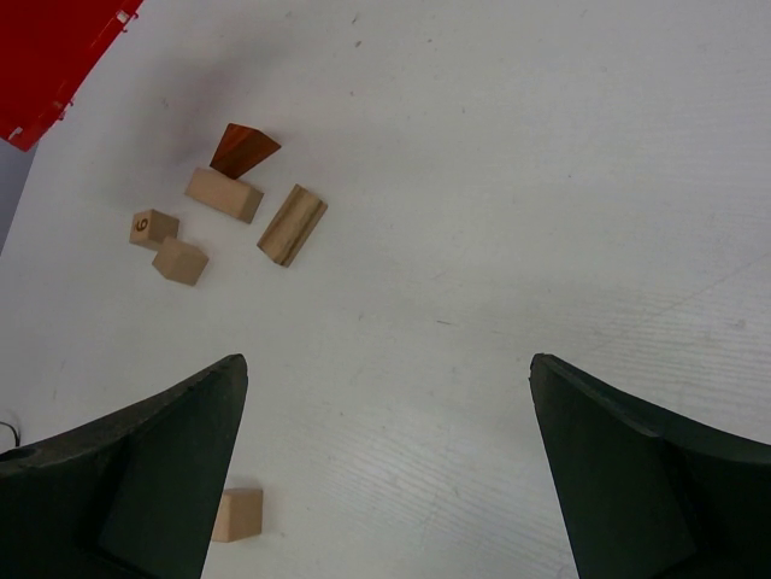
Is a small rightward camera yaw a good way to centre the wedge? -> no
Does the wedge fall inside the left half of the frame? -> yes
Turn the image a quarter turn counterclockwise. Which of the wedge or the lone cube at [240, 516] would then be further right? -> the lone cube
